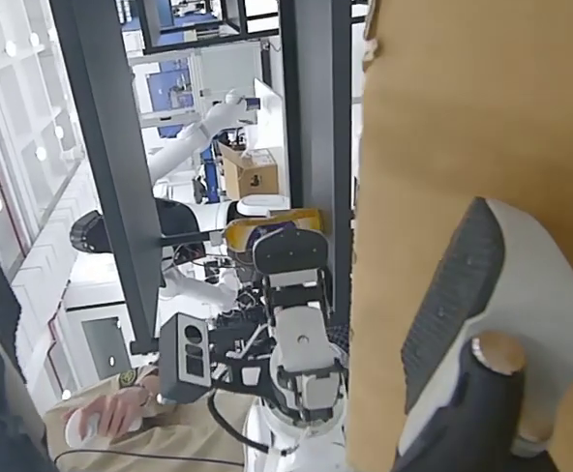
<question>please estimate depth for point (508, 327)</question>
<answer>75 mm</answer>
<question>checking depth order, point (299, 67) or point (306, 289) nearer the camera?</question>
<answer>Point (306, 289)</answer>
<question>Camera distance of point (491, 318)?</question>
<answer>75 mm</answer>
